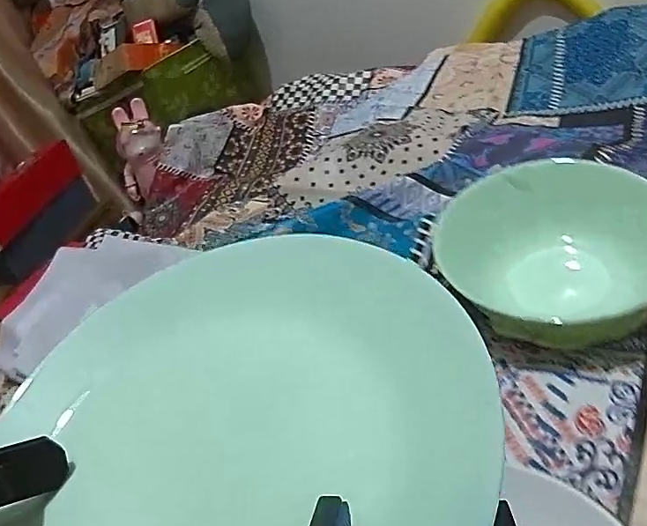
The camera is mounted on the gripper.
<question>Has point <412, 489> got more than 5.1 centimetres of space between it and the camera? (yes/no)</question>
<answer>Yes</answer>
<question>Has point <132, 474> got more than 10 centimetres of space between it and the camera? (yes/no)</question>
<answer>Yes</answer>
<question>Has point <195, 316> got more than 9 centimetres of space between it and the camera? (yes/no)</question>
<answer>Yes</answer>
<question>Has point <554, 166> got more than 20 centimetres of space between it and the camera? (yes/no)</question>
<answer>Yes</answer>
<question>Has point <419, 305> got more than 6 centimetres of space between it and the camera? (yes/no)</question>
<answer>Yes</answer>
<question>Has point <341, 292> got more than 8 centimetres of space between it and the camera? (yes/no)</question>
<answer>Yes</answer>
